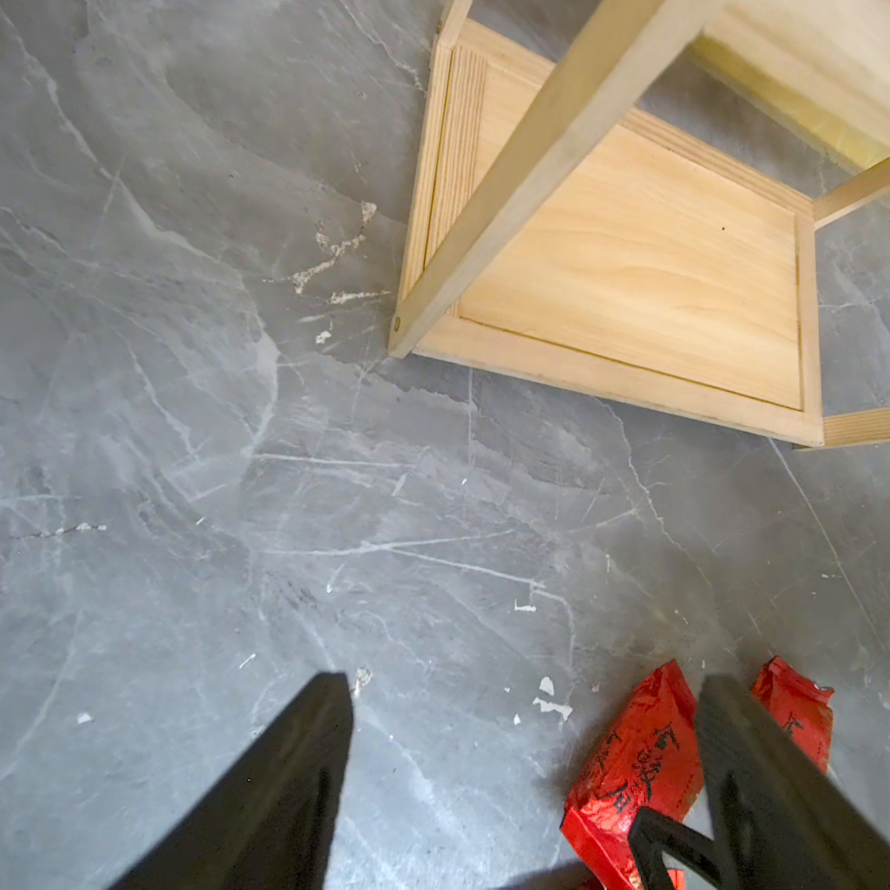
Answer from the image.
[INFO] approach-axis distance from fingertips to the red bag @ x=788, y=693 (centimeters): 14.8
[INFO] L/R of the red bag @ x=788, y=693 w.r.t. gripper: right
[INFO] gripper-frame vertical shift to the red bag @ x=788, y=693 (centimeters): down by 20.1
